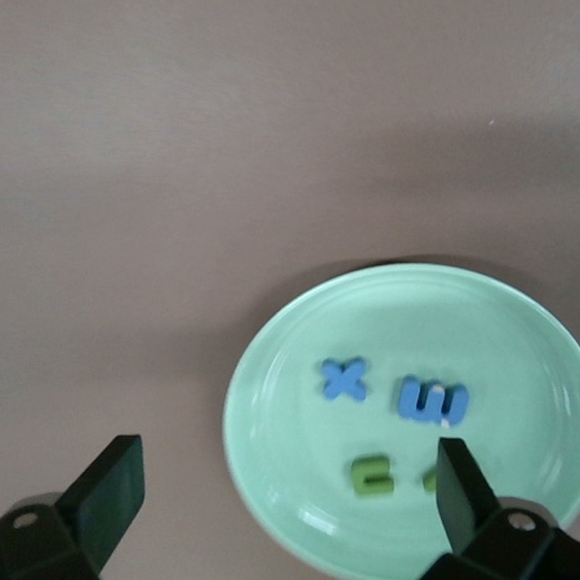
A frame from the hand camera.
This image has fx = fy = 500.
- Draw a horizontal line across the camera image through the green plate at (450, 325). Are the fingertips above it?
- No.
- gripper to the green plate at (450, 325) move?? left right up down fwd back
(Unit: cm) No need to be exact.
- 8 cm right, 3 cm up and 11 cm forward from the fingertips.
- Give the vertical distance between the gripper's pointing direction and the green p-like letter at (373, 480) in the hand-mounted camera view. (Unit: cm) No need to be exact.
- It's 7 cm down.
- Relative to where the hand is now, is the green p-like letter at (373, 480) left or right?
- That's right.
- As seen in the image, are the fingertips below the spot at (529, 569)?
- No.
